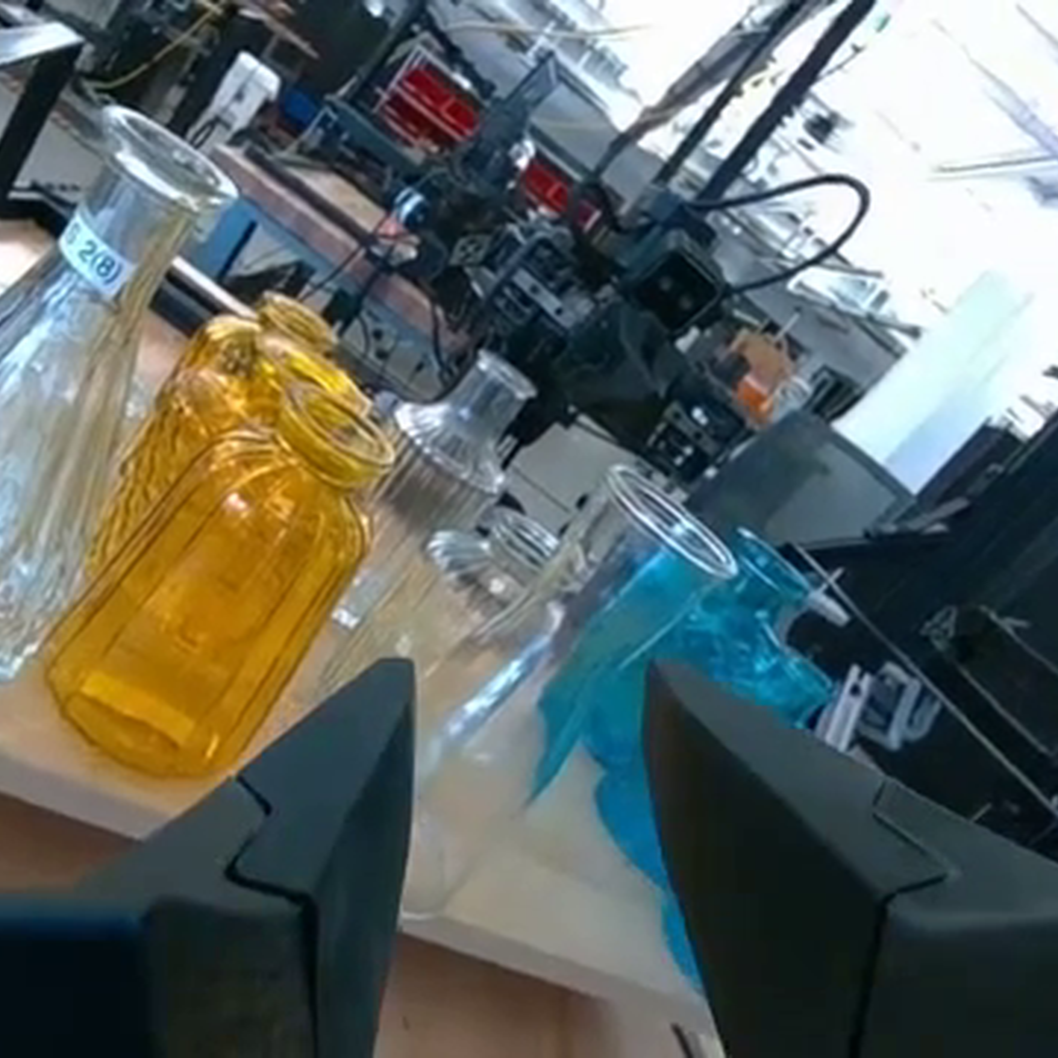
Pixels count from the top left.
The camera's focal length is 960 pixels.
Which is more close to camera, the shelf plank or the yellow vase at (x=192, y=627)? The yellow vase
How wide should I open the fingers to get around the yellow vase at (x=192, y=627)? Approximately 5.7 cm
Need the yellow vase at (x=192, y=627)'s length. Approximately 12.0 cm
